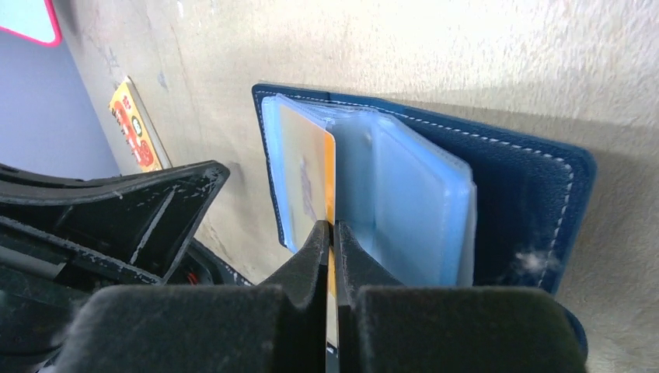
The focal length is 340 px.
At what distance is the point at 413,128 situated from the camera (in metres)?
0.114

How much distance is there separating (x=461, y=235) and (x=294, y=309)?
0.070 meters

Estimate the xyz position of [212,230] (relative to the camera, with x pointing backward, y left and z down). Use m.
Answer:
(-0.332, 0.122, 0.038)

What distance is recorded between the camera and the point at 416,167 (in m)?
0.103

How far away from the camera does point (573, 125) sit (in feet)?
0.286

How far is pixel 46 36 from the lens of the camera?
1.298 ft

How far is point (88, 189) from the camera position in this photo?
178mm

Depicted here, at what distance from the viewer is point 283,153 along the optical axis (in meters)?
0.161

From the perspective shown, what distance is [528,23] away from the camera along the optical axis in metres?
0.085

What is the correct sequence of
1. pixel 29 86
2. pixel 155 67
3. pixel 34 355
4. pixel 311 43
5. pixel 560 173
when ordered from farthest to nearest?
pixel 29 86
pixel 155 67
pixel 34 355
pixel 311 43
pixel 560 173

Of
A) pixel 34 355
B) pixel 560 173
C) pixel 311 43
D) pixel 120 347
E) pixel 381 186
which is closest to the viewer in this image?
pixel 120 347

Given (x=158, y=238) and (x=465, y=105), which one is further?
(x=158, y=238)

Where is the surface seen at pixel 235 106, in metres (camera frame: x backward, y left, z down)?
(-0.208, 0.062, -0.053)

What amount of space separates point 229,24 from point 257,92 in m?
0.039

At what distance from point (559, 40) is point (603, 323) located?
84 mm

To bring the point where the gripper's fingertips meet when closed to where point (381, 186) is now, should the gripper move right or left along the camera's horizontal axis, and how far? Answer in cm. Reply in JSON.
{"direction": "right", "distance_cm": 1.8}

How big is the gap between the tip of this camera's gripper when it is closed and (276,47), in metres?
0.088

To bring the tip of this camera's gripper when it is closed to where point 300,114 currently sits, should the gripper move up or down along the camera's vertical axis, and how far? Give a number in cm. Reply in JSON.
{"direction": "up", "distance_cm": 4.7}

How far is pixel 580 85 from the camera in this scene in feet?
0.271

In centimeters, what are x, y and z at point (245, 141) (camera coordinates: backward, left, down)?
(-21.5, 5.8, -3.3)

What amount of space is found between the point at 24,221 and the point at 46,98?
0.490 m

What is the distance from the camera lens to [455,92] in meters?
0.106

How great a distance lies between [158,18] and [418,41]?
0.211 metres

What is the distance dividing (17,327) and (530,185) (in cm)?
22.9

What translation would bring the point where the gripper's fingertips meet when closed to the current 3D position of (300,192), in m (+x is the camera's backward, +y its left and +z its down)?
(-0.007, 0.015, -0.015)

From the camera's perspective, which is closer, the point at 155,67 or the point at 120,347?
the point at 120,347
